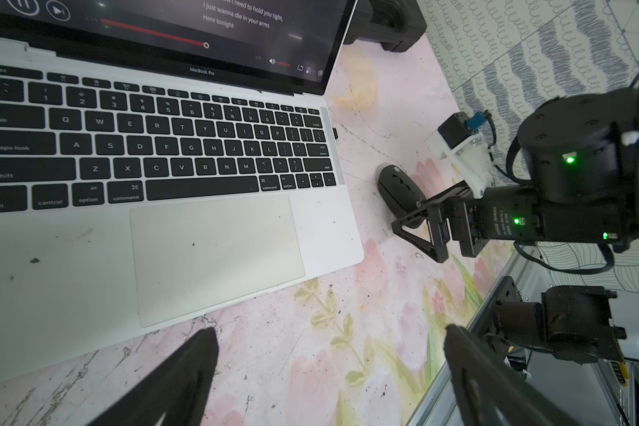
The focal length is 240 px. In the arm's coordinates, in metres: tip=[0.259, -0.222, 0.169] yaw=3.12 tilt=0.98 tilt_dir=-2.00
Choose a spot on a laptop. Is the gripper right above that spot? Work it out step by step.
Laptop: at (214, 234)
Spot straight below the gripper: (243, 325)
Offset right in the image ≈ -0.038 m
Offset up in the image ≈ 0.070 m
Image right, in the arm's axes = (cos(yaw), sin(yaw)) = (cos(3.12), sin(3.12)) = (-1.000, 0.022)
Image up, in the arm's axes = (-sin(yaw), cos(yaw)) = (-0.022, -1.000)
Move = offset right × image right + offset up × image up = -0.038 × (-1.000, 0.022) + 0.070 × (-0.022, -1.000) = (0.036, -0.071) m
Target = tip + move = (0.259, -0.222) + (0.036, -0.071) = (0.295, -0.293) m
Distance to move = √(0.036² + (-0.071)²) = 0.080 m
Lined up (within 0.02 m)? 0.080 ≥ 0.02, so no
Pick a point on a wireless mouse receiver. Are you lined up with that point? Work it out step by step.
Wireless mouse receiver: at (335, 134)
Spot straight below the gripper: (243, 325)
Offset right in the image ≈ 0.088 m
Offset up in the image ≈ 0.220 m
Image right, in the arm's axes = (cos(yaw), sin(yaw)) = (cos(3.12), sin(3.12)) = (-1.000, 0.022)
Image up, in the arm's axes = (-sin(yaw), cos(yaw)) = (-0.022, -1.000)
Move = offset right × image right + offset up × image up = 0.088 × (-1.000, 0.022) + 0.220 × (-0.022, -1.000) = (-0.093, -0.218) m
Target = tip + move = (0.259, -0.222) + (-0.093, -0.218) = (0.166, -0.440) m
Distance to move = √((-0.093)² + (-0.218)²) = 0.237 m
Lined up (within 0.02 m)? 0.237 ≥ 0.02, so no
